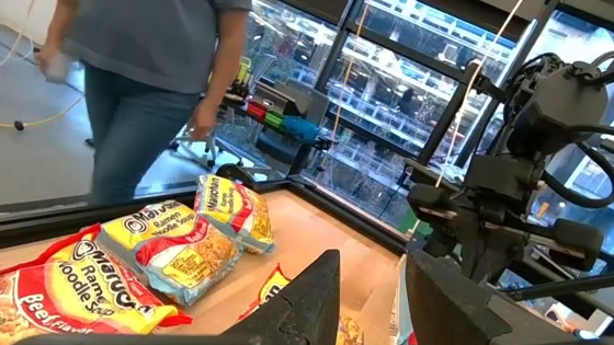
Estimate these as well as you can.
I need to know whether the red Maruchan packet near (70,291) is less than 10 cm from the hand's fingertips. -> No.
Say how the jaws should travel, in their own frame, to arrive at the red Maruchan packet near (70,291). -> 19.7 cm left, 8.8 cm down, 11.1 cm forward.
